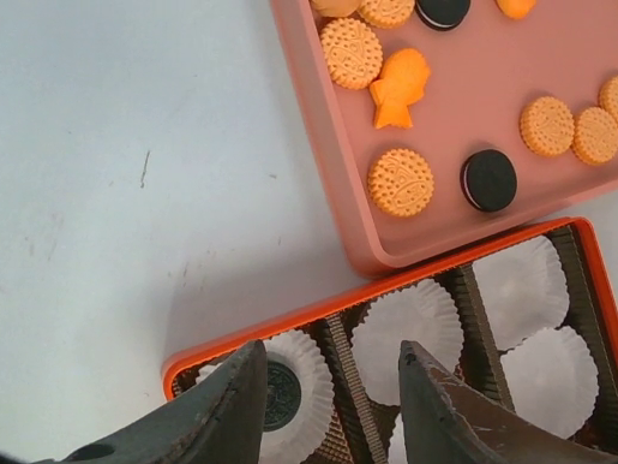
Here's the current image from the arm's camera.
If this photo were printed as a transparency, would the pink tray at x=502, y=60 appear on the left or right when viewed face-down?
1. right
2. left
2. left
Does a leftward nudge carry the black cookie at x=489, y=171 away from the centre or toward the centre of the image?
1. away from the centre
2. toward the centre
2. toward the centre
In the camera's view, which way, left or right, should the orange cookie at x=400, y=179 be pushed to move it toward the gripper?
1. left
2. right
1. left
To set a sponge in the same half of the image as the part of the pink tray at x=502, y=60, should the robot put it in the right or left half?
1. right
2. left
1. right
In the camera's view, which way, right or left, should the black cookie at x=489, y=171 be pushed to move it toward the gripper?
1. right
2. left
2. left
